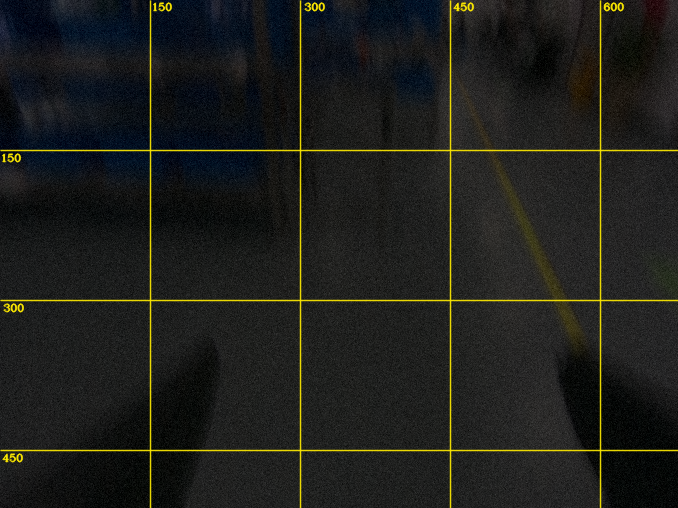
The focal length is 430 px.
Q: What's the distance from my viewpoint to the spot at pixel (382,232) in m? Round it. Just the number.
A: 2.2
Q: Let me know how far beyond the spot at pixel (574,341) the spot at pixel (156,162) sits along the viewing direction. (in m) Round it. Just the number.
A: 0.5
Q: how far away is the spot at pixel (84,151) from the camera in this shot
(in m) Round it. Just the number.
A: 2.1
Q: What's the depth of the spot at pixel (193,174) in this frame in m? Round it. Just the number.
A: 2.0
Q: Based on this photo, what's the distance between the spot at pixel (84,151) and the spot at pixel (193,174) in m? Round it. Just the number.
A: 0.6
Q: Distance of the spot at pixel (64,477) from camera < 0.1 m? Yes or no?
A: yes
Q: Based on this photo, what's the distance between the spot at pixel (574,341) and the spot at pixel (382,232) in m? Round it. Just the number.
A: 1.0
